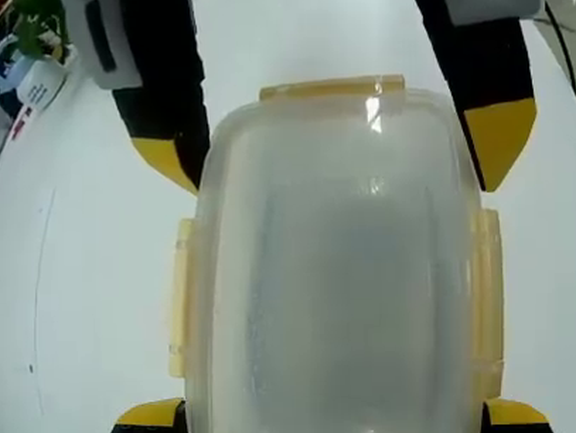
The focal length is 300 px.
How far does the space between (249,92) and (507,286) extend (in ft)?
0.767

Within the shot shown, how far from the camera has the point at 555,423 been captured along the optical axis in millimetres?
89

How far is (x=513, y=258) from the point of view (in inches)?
5.28

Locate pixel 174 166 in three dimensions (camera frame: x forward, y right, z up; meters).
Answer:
(0.110, -0.044, 0.020)

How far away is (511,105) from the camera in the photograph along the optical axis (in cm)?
5.8

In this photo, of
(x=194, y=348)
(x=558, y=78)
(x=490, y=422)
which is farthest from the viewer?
(x=558, y=78)

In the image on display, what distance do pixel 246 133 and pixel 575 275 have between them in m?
0.202

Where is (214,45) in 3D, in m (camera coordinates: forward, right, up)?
(0.284, -0.087, 0.187)

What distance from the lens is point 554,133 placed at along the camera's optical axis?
0.483ft

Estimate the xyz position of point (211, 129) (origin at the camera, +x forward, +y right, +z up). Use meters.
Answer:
(0.235, -0.064, 0.072)

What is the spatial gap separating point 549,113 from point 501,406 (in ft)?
0.698

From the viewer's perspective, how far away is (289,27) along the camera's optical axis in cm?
25.7

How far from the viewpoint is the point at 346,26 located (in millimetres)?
235

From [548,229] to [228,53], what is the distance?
1.018ft

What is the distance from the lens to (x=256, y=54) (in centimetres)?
25.3

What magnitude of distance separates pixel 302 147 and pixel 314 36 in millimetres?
178

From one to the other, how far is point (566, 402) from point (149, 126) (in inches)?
9.93

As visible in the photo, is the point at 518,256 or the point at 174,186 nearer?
the point at 518,256

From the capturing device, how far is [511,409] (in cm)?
6.1

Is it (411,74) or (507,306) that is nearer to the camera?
(507,306)

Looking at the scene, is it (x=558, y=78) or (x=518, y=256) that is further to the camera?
(x=558, y=78)

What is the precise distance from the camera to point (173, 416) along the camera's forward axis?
0.247 ft

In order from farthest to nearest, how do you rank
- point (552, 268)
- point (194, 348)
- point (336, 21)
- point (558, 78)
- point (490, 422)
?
point (336, 21) > point (558, 78) > point (552, 268) > point (194, 348) > point (490, 422)
